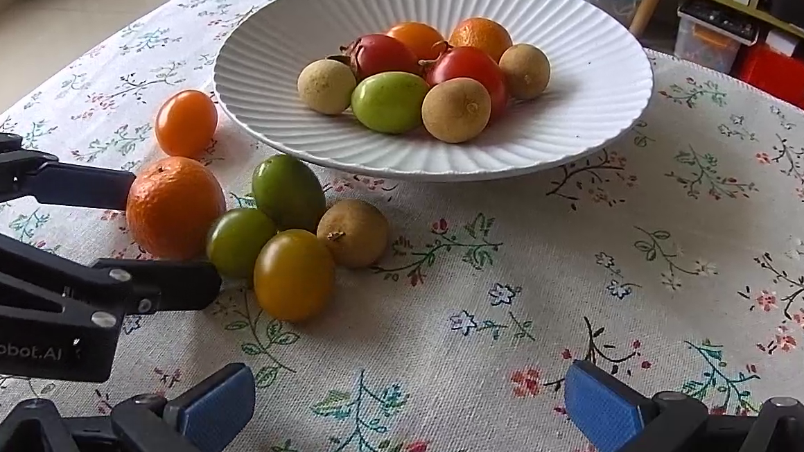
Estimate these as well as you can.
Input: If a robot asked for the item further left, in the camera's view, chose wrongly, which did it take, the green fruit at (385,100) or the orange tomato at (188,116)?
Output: the green fruit
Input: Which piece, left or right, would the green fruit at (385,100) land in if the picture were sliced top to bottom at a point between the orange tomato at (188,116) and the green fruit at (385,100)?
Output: right
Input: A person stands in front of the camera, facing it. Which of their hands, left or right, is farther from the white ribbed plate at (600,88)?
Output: right
